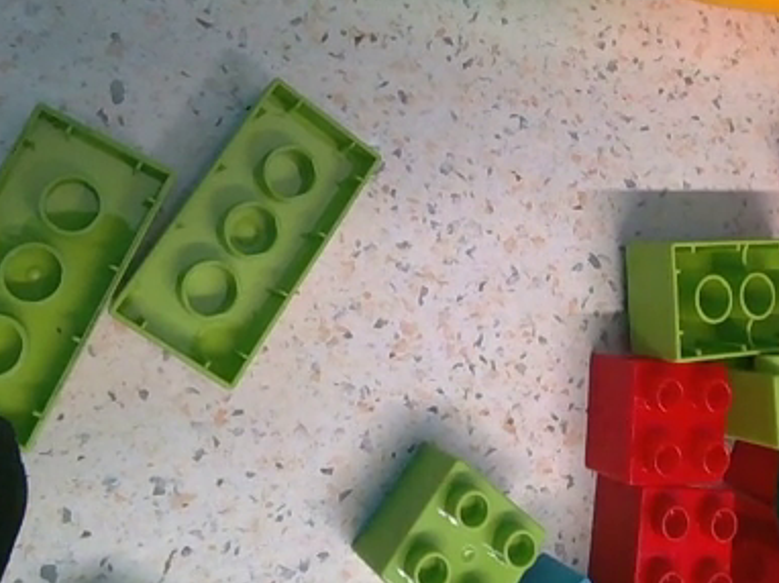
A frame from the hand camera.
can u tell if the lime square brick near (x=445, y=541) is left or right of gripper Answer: Right
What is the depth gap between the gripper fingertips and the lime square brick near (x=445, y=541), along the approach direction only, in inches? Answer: 2.2 in
